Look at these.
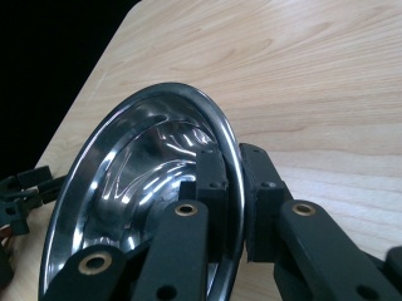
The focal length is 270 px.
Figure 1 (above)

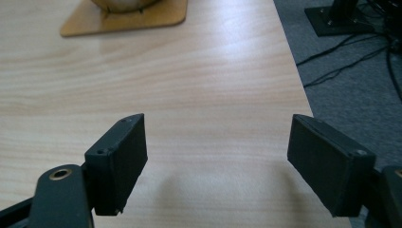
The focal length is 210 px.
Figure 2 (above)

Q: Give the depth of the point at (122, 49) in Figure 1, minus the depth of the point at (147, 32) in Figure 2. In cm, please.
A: 29.0 centimeters
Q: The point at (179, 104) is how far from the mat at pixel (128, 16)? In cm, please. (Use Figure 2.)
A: around 14.0 centimeters
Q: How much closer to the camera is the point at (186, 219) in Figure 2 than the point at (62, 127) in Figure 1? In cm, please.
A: 39.8 centimeters
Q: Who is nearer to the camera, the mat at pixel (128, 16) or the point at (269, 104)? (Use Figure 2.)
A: the point at (269, 104)
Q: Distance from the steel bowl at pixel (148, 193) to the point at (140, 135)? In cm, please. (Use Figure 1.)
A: around 3.9 centimeters
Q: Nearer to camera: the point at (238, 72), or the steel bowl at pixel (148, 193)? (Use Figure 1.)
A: the steel bowl at pixel (148, 193)
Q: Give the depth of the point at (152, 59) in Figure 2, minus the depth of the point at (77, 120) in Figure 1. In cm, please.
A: -28.2 centimeters
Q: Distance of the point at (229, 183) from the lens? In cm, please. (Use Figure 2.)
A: around 11.1 centimeters
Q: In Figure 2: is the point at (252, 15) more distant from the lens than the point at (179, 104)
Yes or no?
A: yes
